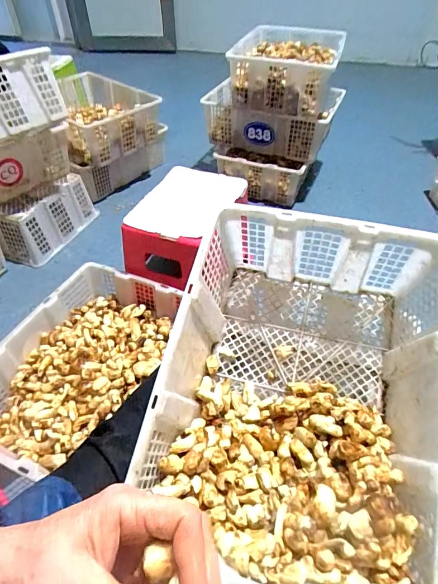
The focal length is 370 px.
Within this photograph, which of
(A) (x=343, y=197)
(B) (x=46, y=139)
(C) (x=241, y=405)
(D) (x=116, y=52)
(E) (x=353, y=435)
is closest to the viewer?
(E) (x=353, y=435)

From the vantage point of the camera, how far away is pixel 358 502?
0.431 m

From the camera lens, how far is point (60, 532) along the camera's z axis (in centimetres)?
19.7

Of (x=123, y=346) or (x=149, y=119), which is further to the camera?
(x=149, y=119)

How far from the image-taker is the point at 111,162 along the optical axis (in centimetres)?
125.3

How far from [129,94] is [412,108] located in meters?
1.228

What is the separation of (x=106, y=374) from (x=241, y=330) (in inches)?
13.36

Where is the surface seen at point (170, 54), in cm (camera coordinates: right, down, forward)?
(-30.8, -149.8, 231.8)

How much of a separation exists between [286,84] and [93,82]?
69.1 centimetres

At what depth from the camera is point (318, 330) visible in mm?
637

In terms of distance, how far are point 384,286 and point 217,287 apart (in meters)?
0.285

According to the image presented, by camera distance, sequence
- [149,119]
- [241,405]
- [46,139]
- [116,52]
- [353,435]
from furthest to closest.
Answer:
[116,52], [149,119], [46,139], [241,405], [353,435]

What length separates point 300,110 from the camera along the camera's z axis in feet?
3.815

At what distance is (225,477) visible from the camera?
0.484 meters

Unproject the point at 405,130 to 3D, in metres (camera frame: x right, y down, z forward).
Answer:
(0.859, -0.741, 1.692)

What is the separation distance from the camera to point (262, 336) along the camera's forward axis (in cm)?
64.6

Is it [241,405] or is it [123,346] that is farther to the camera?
[123,346]

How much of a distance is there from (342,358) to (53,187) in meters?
0.984

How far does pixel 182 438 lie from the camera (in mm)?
530

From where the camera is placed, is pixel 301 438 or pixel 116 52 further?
pixel 116 52

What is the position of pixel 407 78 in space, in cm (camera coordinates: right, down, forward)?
(80.9, -91.7, 158.0)

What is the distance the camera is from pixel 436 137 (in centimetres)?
167.2

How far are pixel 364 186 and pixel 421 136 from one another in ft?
1.036
